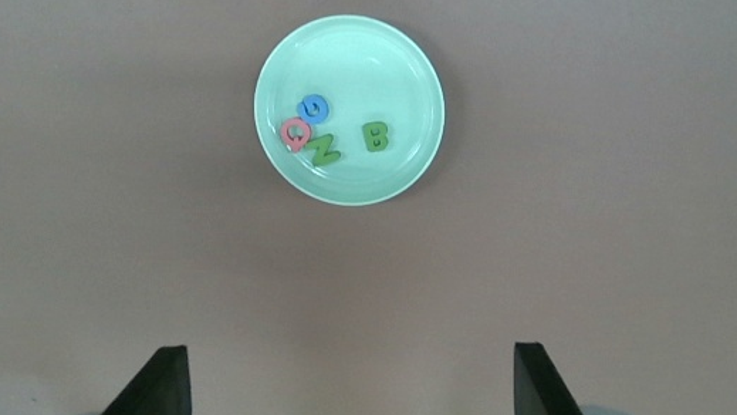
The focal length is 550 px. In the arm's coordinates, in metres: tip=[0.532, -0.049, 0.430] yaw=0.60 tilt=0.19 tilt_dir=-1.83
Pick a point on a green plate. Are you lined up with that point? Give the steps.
Green plate: pixel (374, 142)
Going straight down, the gripper lands at: (431, 113)
Error right in the picture ≈ -0.061 m
Error up in the picture ≈ -0.032 m
Picture right, in the arm's axes = (cos(yaw), sin(yaw)) = (cos(0.60), sin(0.60)) = (0.825, 0.565)
Picture up, in the arm's axes = (-sin(yaw), cos(yaw)) = (-0.565, 0.825)
Move = error right · picture right + error up · picture up = -0.061 · (0.825, 0.565) + (-0.032) · (-0.565, 0.825) = (-0.032, -0.061) m
New position = tip + move = (0.532, -0.049) + (-0.032, -0.061) = (0.500, -0.110) m
Length of the move = √((-0.032)² + (-0.061)²) = 0.069 m
Lined up (within 0.02 m)? 0.069 ≥ 0.02, so no
